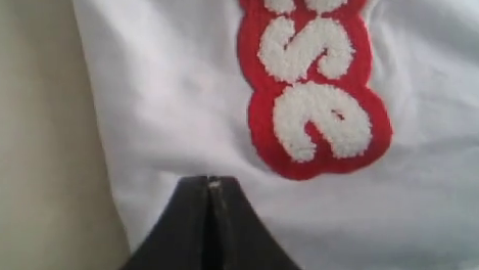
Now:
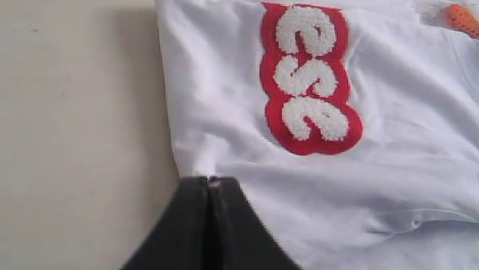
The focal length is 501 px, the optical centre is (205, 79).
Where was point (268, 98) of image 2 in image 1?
[251, 91]
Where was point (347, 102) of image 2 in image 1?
[368, 83]
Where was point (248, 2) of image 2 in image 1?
out of view
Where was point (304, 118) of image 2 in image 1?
[307, 125]
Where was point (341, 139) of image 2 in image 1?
[361, 154]
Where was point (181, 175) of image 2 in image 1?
[130, 240]
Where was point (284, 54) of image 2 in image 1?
[273, 16]
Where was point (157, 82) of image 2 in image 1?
[81, 76]
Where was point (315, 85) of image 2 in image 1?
[320, 60]
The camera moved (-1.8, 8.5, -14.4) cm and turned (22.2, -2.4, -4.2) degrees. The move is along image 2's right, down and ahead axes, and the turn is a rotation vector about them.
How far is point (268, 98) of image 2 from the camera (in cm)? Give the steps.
In image 1: (251, 91)
Lens distortion: small
Corrected for the turn = (251, 91) rotated by (-22.2, 2.4, 4.2) degrees = (269, 303)
Disparity in y = 303 - 98 = 205 px
Pixels from centre = 303 - 79 = 224 px
Depth = (focal length * move down - pixels from centre * move ahead) / disparity = (501 * 8.5 - 224 * (-14.4)) / 205 = (4258.5 - (-3225.6)) / 205 = 7484.1 / 205 = 36.5 cm
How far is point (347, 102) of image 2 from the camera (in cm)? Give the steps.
In image 1: (368, 83)
Lens distortion: small
Corrected for the turn = (368, 83) rotated by (-22.2, 2.4, 4.2) degrees = (399, 304)
Disparity in y = 304 - 102 = 202 px
Pixels from centre = 304 - 79 = 225 px
Depth = (focal length * move down - pixels from centre * move ahead) / disparity = (501 * 8.5 - 225 * (-14.4)) / 202 = (4258.5 - (-3240)) / 202 = 7498.5 / 202 = 37.1 cm
